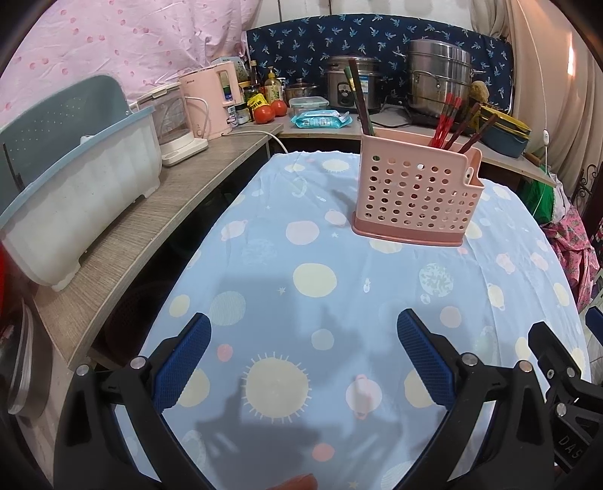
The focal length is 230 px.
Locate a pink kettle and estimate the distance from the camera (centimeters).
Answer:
(211, 102), 57.2 centimeters

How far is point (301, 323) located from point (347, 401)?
0.10 metres

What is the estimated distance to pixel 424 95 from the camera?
0.65 meters

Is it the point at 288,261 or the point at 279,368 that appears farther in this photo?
the point at 288,261

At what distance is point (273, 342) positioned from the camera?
22.6 cm

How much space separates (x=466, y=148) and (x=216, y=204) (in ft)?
1.63

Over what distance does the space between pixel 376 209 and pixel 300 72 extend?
114.9cm

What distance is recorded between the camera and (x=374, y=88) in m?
0.77

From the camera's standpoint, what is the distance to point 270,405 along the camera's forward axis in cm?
17.7

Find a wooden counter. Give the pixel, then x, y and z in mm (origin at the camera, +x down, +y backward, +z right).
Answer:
(158, 219), at (-43, -334, -240)

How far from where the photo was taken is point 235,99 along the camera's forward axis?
1.962 ft

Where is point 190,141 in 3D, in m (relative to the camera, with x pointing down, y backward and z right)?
(-0.293, -0.560, -0.319)

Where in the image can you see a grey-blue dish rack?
(75,189)

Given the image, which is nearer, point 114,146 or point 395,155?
point 395,155

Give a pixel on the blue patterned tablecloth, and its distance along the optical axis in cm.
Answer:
(320,283), 27.7 cm

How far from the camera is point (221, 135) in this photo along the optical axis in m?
0.65

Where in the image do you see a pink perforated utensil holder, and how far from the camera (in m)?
(417,190), 0.265 m

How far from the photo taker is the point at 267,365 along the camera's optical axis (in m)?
0.21

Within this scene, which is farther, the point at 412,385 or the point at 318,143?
the point at 318,143

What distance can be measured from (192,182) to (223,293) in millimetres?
267

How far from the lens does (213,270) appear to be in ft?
0.99

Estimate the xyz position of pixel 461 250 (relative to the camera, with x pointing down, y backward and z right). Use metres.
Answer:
(0.009, -0.295, 0.244)
